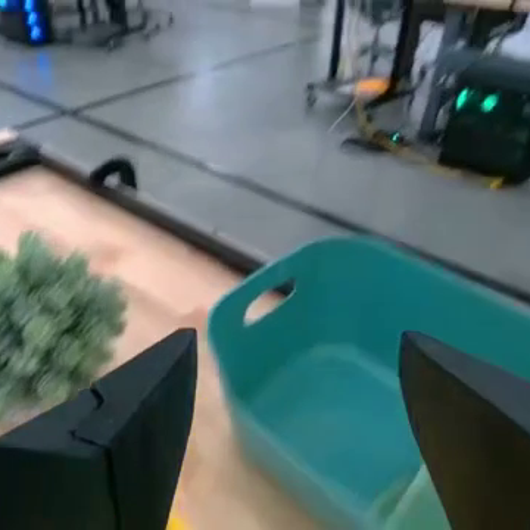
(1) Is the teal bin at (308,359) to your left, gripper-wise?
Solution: nope
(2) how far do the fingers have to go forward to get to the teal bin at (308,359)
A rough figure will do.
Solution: 30 cm.
